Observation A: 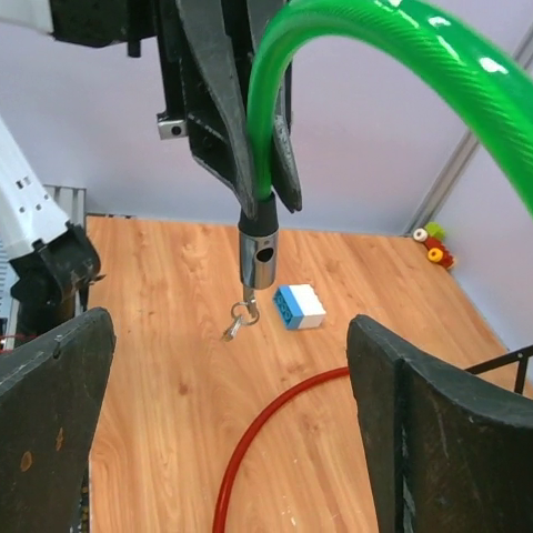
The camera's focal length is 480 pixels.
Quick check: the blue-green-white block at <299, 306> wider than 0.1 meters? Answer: No
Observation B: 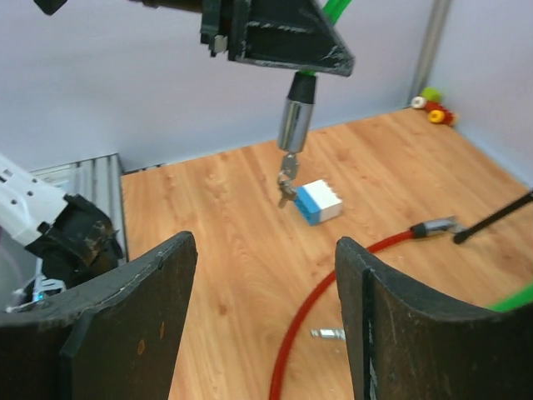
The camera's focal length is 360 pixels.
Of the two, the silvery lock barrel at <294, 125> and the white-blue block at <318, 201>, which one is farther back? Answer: My answer is the white-blue block.
